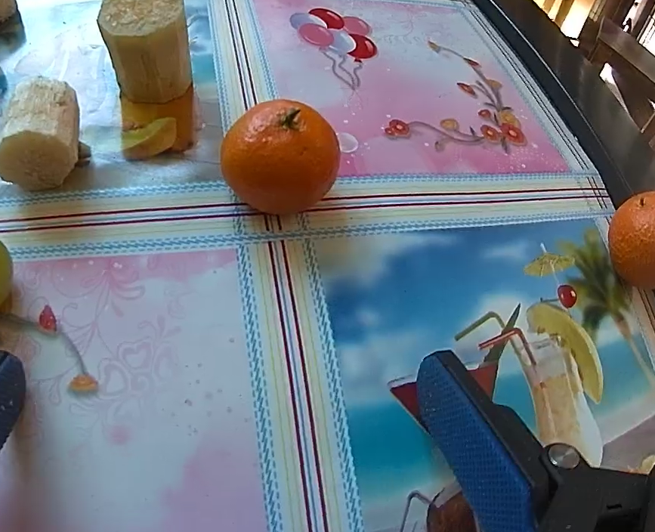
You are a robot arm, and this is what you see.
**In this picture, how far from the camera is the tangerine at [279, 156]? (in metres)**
The depth is 0.115 m.

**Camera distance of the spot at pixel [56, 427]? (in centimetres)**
Estimated at 9.1 cm.

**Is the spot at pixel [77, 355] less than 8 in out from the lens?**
Yes

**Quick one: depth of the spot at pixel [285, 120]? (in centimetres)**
I'd estimate 11.5 cm.

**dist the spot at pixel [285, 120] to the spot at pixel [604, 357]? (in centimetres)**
Estimated: 12.6 cm.

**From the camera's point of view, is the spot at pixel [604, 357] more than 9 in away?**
No

